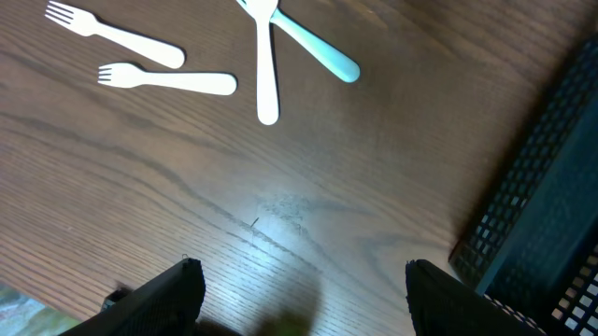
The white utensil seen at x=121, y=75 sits 13.2 inches from the camera.
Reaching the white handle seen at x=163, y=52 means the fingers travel 6.0 inches left, 1.6 inches up and 11.1 inches forward.
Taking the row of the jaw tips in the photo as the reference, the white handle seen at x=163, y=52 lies above it.
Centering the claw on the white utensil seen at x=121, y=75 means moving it 7.9 inches left and 0.7 inches up.
